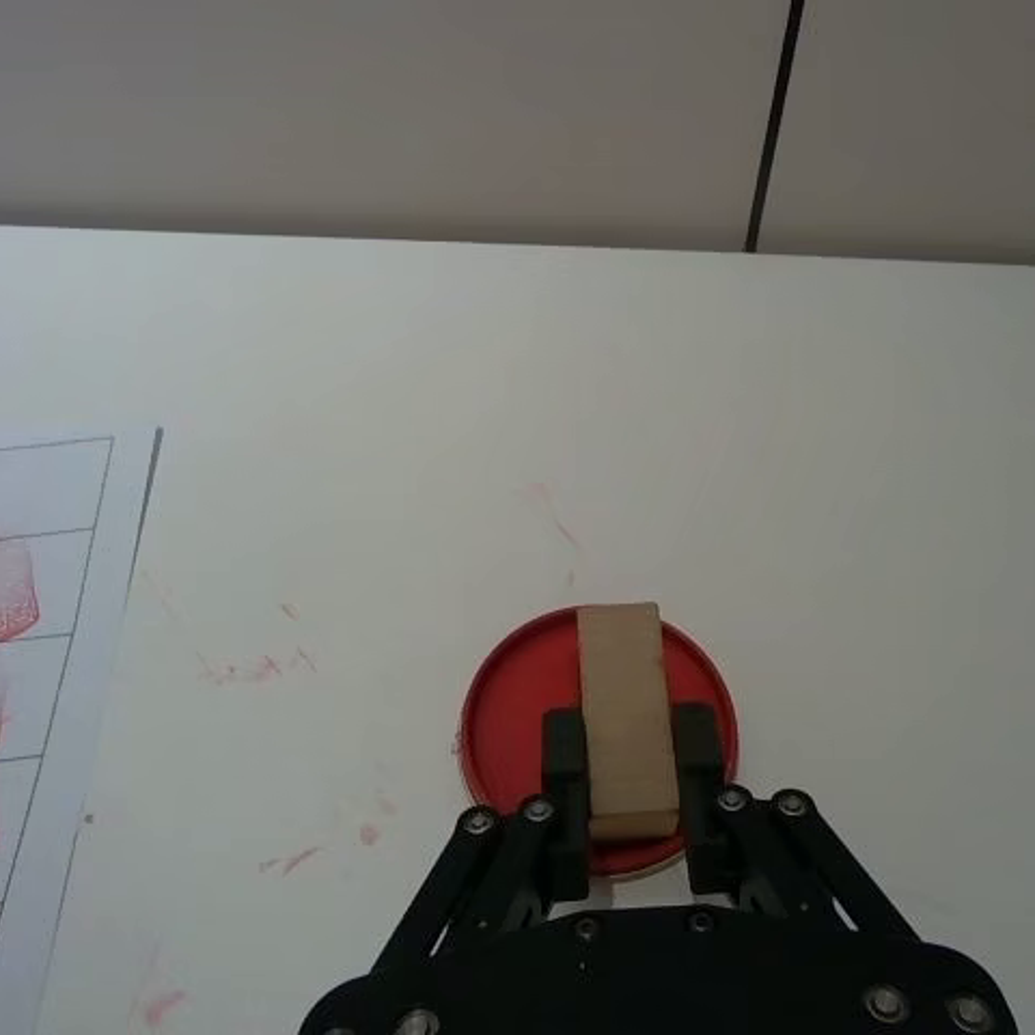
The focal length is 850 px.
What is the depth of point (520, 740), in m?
0.205
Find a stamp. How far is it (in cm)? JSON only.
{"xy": [630, 744], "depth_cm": 17.3}
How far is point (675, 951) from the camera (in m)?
0.106
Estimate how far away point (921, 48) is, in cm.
28.3
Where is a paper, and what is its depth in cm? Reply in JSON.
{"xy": [33, 669], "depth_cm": 21.6}
